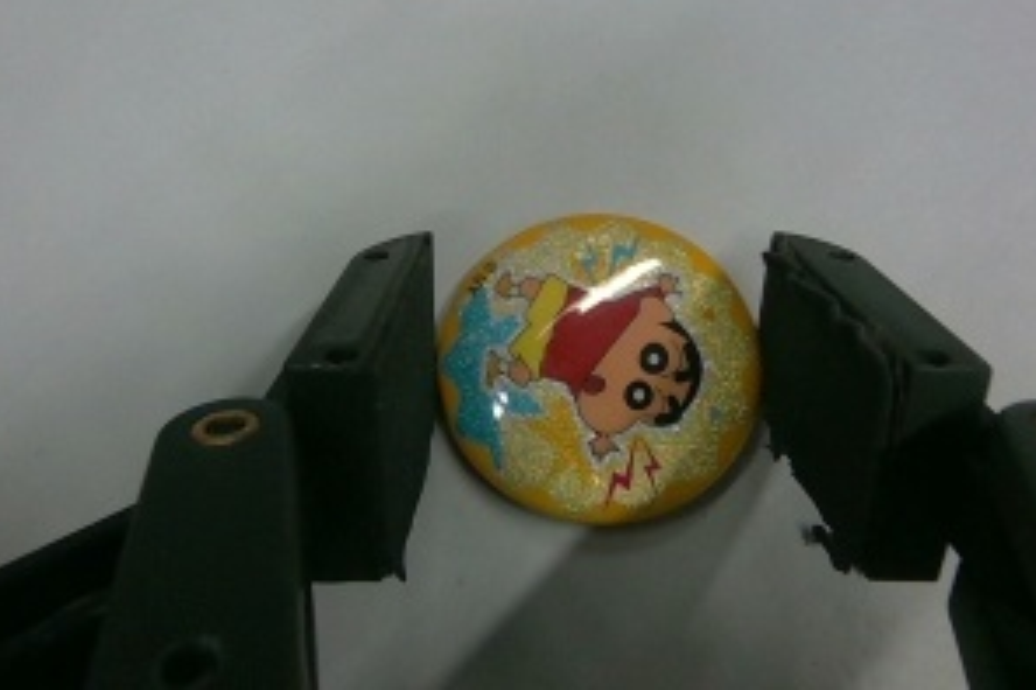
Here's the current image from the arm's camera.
the round yellow glitter badge measured width: 4 centimetres
the round yellow glitter badge distance from viewpoint: 9 centimetres
